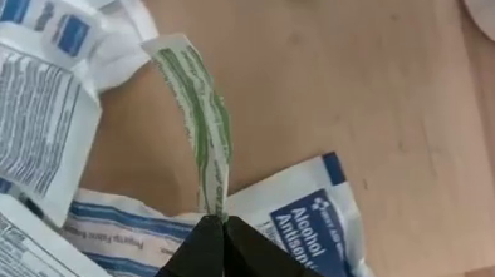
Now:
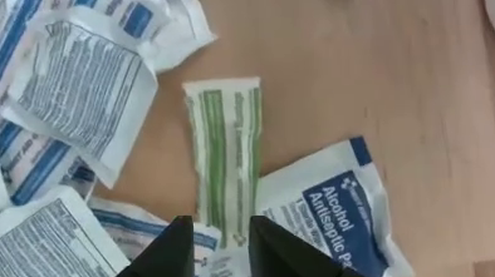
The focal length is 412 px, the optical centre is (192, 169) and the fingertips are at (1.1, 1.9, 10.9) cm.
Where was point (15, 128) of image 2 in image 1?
out of view
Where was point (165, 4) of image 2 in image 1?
[100, 15]
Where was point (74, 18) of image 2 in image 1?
[0, 36]
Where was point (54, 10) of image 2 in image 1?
out of view
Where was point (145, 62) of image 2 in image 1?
[83, 82]
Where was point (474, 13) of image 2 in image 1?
[449, 1]
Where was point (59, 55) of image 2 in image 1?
out of view
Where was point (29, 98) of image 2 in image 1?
out of view
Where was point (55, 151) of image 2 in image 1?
out of view
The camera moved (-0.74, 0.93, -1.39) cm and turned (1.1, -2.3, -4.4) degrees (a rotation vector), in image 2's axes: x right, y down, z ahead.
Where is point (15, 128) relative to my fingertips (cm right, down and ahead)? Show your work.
Match in image 1: out of view, so can't triangulate
Depth ≈ 13.8 cm
Right of the camera = (x − centre x) × depth / focal length = (15 − 192) × 13.8 / 412 = -5.9 cm
Down from the camera = (y − centre y) × depth / focal length = (128 − 169) × 13.8 / 412 = -1.4 cm
From the fingertips = (right, down, depth) − fingertips = (-5.9, -1.4, 13.8) − (1.1, 1.9, 10.9) = (-7.0, -3.3, 2.9) cm
If I closed now, would that point be between the fingertips? no
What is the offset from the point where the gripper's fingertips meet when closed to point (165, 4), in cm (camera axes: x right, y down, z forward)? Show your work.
Match in image 1: (100, 15)
Lens distortion: small
With the camera's turn undone = (100, 15) rotated by (-1.1, 2.3, 4.4) degrees = (129, 19)
Parallax in x = 129 − 165 = -36 px
Pixels from centre = 129 − 192 = -63 px
Depth = (focal length × move right − pixels from centre × move ahead) / parallax = (412 × (-0.74) − (-63) × (-1.39)) / (-36) = (-304.88 − 87.57) / (-36) = -392.45 / (-36) = 10.9 cm
Right of the camera = (x − centre x) × depth / focal length = (165 − 192) × 10.9 / 412 = -0.7 cm
Down from the camera = (y − centre y) × depth / focal length = (4 − 169) × 10.9 / 412 = -4.4 cm
From the fingertips = (right, down, depth) − fingertips = (-0.7, -4.4, 10.9) − (1.1, 1.9, 10.9) = (-1.8, -6.3, 0.0) cm
If I closed now, would that point be between the fingertips? no
